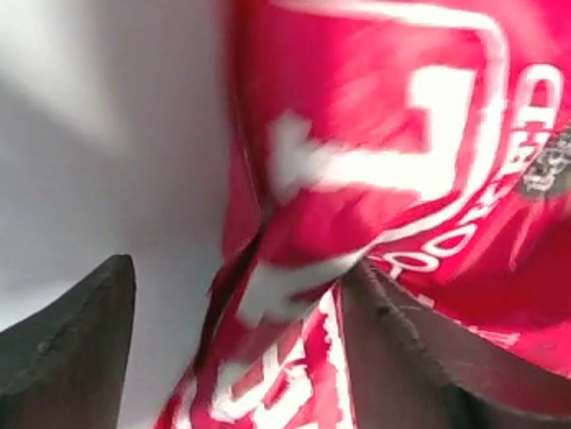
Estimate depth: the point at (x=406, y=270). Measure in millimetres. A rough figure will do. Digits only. 145
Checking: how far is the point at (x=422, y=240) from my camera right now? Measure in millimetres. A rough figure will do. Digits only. 137
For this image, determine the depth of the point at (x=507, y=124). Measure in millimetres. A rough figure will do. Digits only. 124
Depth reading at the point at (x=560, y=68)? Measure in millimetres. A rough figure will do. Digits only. 124
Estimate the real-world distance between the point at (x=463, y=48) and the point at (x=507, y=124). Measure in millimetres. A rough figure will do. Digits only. 21
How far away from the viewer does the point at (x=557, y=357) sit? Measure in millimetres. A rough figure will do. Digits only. 160
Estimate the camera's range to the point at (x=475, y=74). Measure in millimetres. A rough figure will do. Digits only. 114
